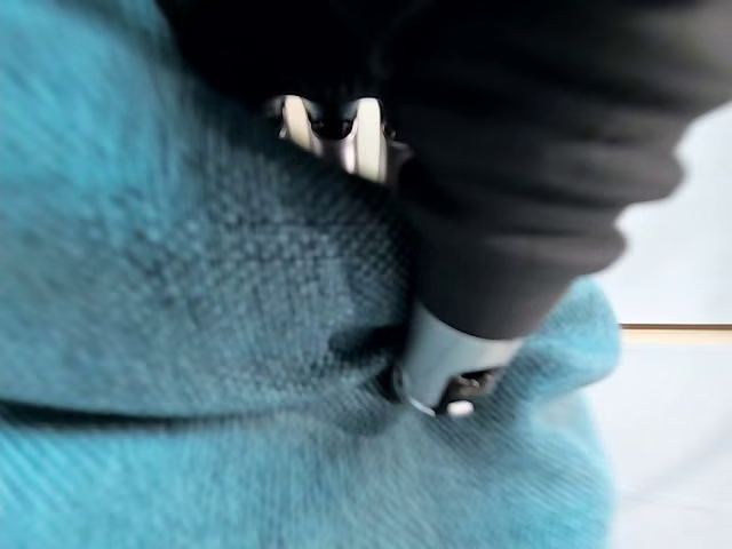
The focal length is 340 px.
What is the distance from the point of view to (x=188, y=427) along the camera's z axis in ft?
0.24

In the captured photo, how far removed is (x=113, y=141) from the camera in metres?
0.06

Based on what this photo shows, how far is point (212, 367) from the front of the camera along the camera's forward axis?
0.238ft

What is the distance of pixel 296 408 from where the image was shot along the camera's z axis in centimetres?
8.8

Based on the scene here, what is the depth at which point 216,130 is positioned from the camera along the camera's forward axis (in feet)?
0.20

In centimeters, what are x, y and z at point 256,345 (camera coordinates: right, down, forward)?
(-2.6, 1.3, 7.4)

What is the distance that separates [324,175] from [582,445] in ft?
0.36

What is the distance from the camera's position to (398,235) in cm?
7.2

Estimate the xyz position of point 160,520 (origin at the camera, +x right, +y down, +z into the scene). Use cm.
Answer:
(-4.3, 4.8, 6.9)

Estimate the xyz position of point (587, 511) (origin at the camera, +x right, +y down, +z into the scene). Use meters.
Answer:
(0.064, 0.069, 0.105)

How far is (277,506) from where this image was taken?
0.08 m

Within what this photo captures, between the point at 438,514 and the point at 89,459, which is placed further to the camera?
the point at 438,514

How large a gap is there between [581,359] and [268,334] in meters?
0.08

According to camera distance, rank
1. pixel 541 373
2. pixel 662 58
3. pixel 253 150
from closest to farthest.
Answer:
pixel 662 58, pixel 253 150, pixel 541 373

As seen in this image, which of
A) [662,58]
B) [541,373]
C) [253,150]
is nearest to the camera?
[662,58]

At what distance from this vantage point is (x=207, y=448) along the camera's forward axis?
75mm

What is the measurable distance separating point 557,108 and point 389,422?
0.09 metres

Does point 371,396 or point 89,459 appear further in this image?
point 371,396

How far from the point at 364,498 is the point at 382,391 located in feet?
0.10

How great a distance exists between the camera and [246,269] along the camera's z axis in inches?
2.60

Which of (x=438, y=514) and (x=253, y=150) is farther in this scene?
(x=438, y=514)

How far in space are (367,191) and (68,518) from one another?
0.08 meters
